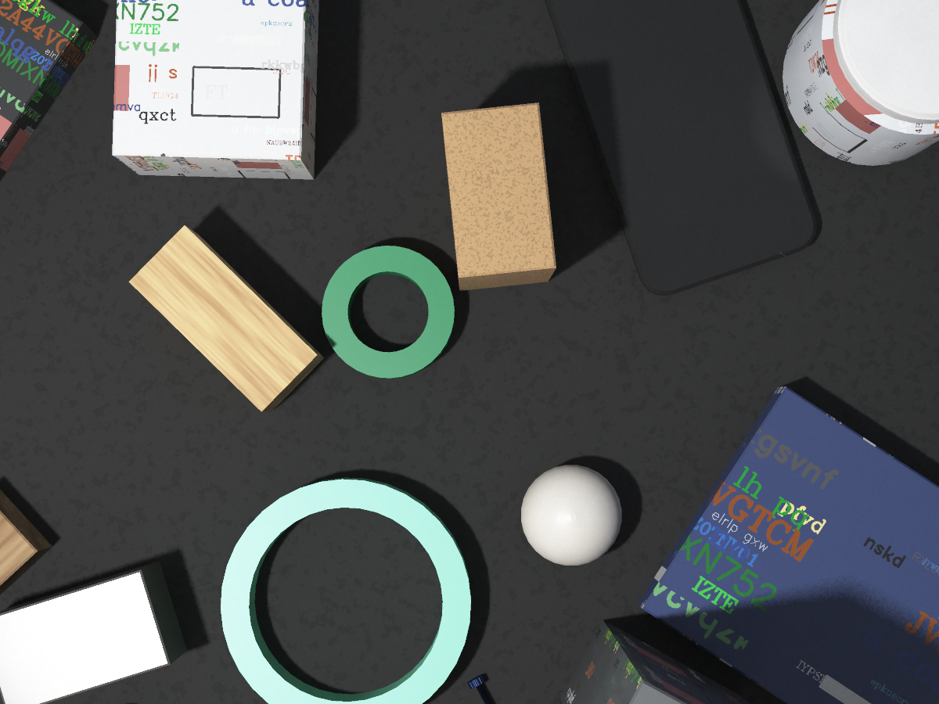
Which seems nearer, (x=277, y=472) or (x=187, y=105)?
(x=187, y=105)

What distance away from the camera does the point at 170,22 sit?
83.5 centimetres

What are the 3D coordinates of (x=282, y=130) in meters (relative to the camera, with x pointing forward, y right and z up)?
(0.834, -0.070, 0.083)

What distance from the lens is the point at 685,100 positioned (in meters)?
0.90

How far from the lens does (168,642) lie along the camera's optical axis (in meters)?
0.86

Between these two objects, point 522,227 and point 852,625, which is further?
point 852,625

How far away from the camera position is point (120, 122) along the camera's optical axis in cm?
83.4

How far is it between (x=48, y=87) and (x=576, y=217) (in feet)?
0.71

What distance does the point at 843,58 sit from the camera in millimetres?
783

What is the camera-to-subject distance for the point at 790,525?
87.6cm

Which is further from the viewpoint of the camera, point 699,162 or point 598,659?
point 699,162

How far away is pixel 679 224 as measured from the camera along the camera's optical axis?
35.26 inches

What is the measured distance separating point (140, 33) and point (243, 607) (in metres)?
0.23

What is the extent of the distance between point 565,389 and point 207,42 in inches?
7.89

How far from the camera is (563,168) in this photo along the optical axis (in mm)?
904

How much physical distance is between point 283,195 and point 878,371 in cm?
25.1

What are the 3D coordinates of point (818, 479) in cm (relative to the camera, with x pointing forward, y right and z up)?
(87.7, 13.7, -5.0)
